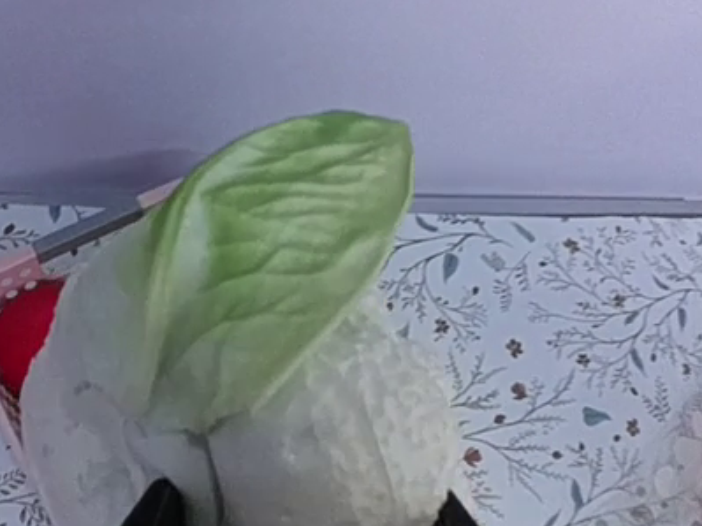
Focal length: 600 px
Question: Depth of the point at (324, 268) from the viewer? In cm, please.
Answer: roughly 8.9 cm

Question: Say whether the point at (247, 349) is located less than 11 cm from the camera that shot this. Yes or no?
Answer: yes

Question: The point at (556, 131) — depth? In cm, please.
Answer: roughly 53.1 cm

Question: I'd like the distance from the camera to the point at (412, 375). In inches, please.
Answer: roughly 3.5 in

